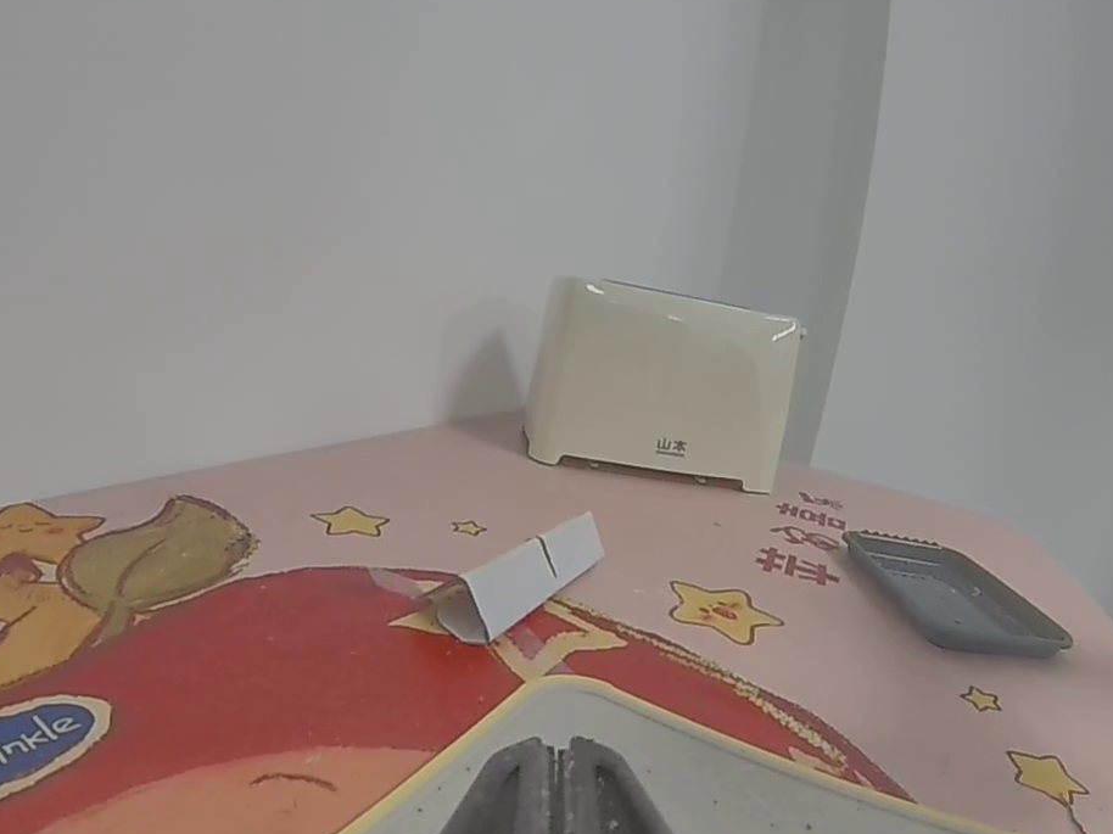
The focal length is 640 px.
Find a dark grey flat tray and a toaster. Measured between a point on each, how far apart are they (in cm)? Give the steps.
Dark grey flat tray: at (955, 594), depth ≈ 37.9 cm
Toaster: at (660, 384), depth ≈ 53.7 cm
Gap in the image plane ≈ 23.4 cm
Depth gap = 53.7 − 37.9 = 15.8 cm
Distance = √(gap in the image plane² + depth gap²) = √(23.4² + 15.8²) = 28.2 cm
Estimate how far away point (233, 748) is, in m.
0.165
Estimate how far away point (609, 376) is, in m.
0.532
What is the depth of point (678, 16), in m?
0.832
